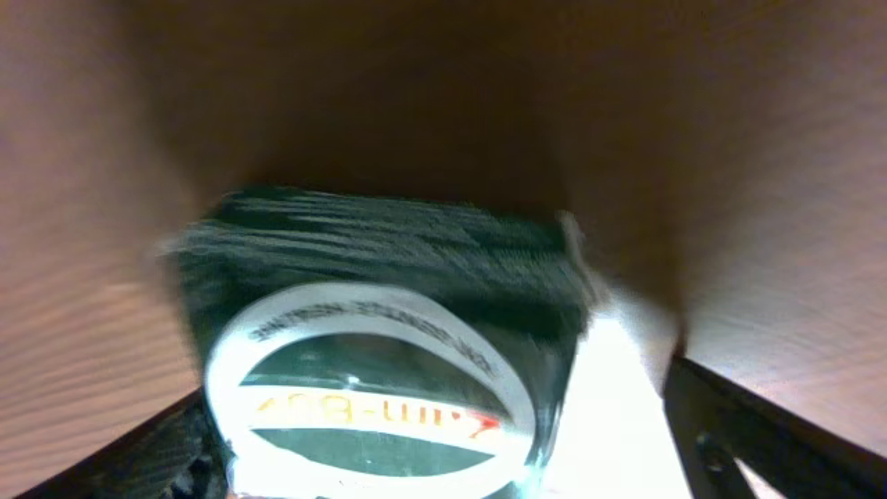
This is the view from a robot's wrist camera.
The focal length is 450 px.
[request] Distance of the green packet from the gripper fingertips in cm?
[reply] about 3.6 cm
